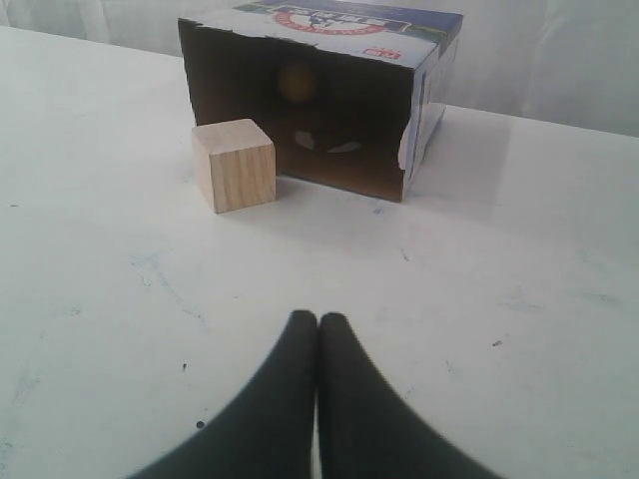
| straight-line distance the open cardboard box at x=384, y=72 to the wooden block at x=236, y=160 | 147 mm |
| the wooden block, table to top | 61 mm |
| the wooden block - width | 77 mm |
